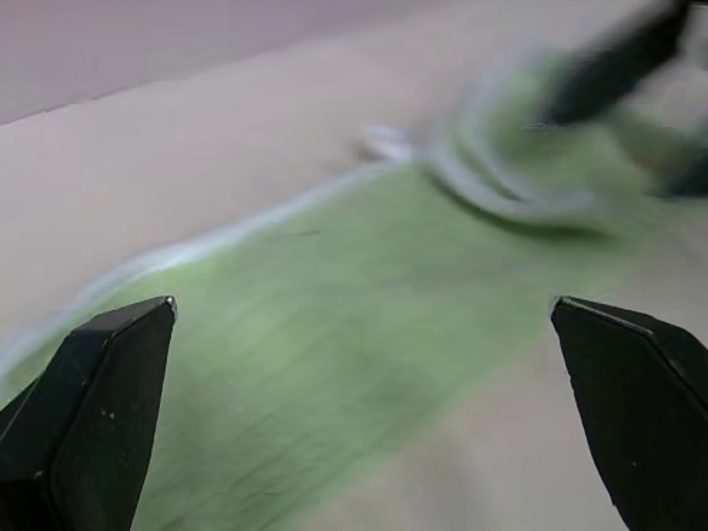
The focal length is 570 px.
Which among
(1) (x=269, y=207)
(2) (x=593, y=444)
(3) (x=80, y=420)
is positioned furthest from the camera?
(1) (x=269, y=207)

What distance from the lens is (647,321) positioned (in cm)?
8.3

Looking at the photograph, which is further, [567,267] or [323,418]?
[567,267]

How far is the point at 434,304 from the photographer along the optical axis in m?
0.23

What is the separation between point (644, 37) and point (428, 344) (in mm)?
150

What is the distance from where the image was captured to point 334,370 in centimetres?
20.0

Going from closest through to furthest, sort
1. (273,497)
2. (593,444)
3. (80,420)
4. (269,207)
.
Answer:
(80,420) → (593,444) → (273,497) → (269,207)

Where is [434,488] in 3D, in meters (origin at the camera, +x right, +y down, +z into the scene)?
(0.025, 0.070, 0.173)

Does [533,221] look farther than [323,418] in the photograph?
Yes

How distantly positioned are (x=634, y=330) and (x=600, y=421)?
18 mm

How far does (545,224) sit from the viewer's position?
27.8 centimetres

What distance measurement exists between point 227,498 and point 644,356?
0.414 feet

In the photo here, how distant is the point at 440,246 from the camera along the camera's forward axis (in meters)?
0.26

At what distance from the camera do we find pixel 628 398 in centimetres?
8.2

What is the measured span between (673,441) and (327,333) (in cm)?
14.8

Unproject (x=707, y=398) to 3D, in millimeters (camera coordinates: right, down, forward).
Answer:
(42, 16, 68)

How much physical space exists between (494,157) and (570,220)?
0.192 ft

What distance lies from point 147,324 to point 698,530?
7.9 centimetres

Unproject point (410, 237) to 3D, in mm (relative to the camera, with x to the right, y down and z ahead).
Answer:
(25, -13, 261)

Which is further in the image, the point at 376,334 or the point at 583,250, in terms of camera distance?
the point at 583,250

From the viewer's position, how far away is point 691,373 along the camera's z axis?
7.2cm

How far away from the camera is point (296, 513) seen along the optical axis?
6.35 inches

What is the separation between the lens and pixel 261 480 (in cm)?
16.7
